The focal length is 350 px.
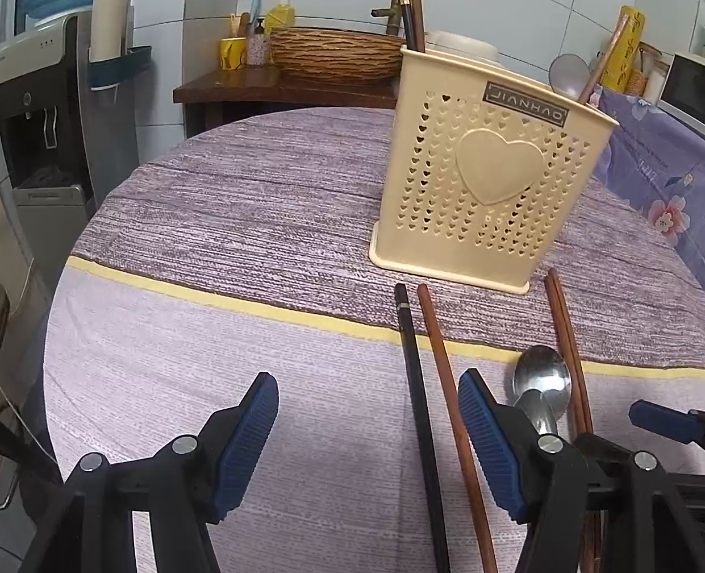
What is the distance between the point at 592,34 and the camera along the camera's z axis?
833 mm

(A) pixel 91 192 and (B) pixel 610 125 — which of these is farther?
(A) pixel 91 192

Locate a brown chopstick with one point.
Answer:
(453, 416)

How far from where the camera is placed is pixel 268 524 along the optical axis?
4.89 inches

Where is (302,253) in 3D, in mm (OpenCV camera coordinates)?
(-38, -25, 260)

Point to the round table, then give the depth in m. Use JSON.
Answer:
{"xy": [232, 223], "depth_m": 0.273}

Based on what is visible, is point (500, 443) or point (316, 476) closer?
point (500, 443)

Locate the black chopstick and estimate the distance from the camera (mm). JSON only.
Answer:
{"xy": [422, 434], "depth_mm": 164}

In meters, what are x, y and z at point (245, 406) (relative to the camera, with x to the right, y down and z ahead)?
(-0.031, 0.034, 0.092)

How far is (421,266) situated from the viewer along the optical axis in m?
0.257

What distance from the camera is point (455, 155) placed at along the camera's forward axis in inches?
7.49

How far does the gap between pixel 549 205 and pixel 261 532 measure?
249 mm

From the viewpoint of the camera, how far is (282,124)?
18.53 inches

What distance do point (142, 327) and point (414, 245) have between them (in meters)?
0.193

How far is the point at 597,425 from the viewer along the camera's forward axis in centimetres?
17.2

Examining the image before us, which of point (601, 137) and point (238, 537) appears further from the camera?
point (601, 137)

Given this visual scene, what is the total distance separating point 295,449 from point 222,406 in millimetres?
44

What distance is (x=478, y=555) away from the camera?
0.118 metres

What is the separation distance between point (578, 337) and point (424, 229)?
5.84 inches

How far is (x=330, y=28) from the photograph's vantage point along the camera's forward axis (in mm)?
935
